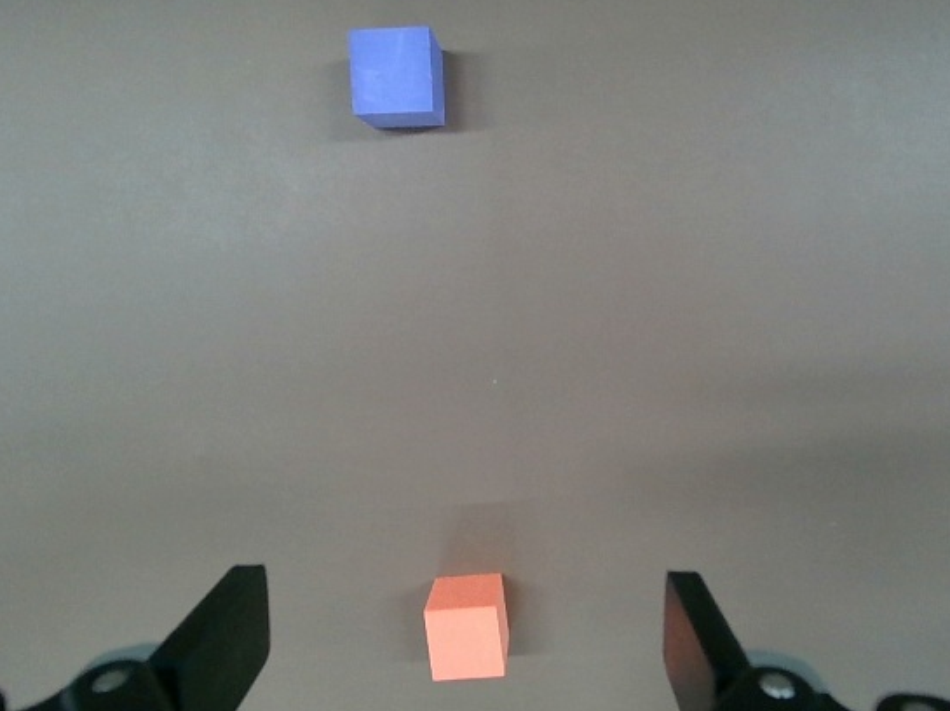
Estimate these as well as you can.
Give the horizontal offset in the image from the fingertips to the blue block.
Left: 75 mm.

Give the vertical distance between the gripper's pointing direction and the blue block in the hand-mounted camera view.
Up: 222 mm.

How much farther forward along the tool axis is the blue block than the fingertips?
~353 mm.

